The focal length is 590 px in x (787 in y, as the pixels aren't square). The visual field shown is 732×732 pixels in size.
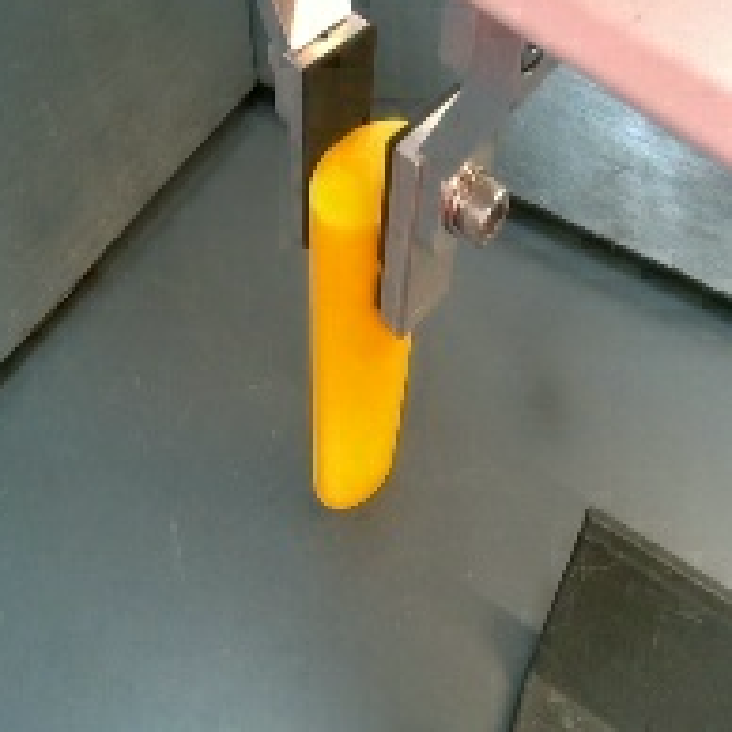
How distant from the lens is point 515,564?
0.201 metres

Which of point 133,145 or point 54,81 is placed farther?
point 133,145

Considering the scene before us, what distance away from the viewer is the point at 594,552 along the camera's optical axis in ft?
0.553

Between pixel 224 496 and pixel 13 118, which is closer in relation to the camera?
pixel 224 496

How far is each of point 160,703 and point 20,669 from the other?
4.5cm

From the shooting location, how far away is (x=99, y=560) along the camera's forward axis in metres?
0.193

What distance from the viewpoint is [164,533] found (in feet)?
0.653

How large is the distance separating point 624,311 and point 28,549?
0.800 feet

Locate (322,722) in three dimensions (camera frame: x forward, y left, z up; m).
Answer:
(0.174, 0.013, -0.080)

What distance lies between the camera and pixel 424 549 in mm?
202

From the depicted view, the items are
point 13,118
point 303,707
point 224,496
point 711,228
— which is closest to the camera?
point 303,707

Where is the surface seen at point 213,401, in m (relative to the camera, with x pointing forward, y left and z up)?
(0.226, 0.059, -0.010)

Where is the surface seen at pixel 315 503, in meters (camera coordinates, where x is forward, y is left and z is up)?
(0.208, 0.018, -0.036)

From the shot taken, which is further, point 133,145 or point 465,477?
point 133,145

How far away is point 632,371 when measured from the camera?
0.798ft

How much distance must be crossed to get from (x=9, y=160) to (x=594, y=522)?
9.24 inches

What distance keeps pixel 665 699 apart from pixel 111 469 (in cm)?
18.5

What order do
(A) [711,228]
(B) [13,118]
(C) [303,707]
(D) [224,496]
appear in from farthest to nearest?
1. (A) [711,228]
2. (B) [13,118]
3. (D) [224,496]
4. (C) [303,707]

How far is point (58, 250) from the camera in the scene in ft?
0.786

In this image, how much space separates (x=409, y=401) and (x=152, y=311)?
112mm

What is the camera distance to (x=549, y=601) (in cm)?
19.6

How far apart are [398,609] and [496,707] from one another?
0.036 metres

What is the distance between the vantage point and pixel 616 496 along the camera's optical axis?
0.709ft
